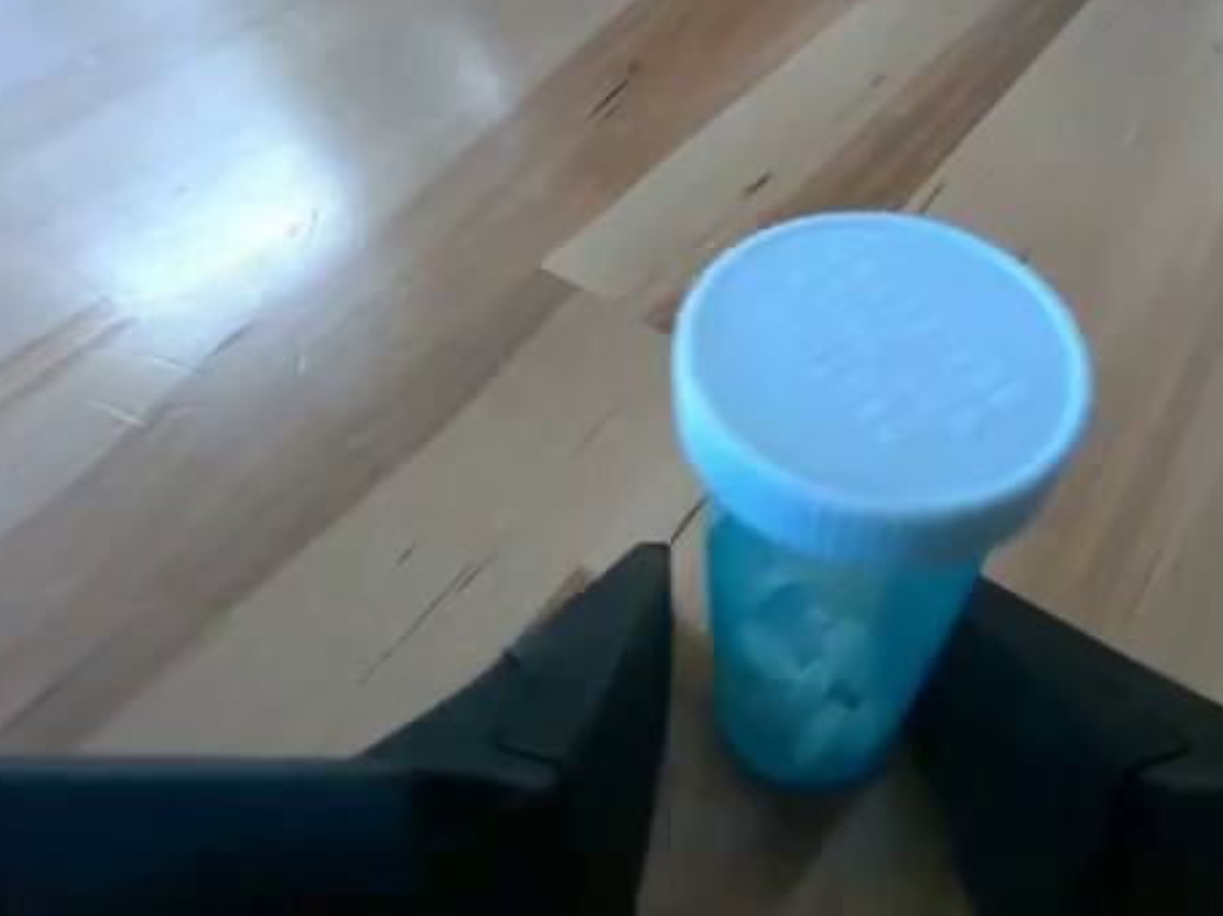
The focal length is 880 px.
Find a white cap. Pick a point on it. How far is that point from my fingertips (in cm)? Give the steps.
Where the fingertips would meet: at (801, 591), depth ≈ 11.0 cm
White cap: at (879, 348), depth ≈ 5.7 cm
Ahead = object depth − fingertip depth = 5.7 − 11.0 = -5.3 cm
Right of the fingertips ≈ 0.0 cm
Down from the fingertips ≈ -2.5 cm
Total distance = √(ahead² + right² + down²) = √((-5.3)² + 0.0² + (-2.5)²) = 5.9 cm
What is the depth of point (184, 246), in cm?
14.7
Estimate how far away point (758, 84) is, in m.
0.177
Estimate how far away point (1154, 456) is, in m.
0.123
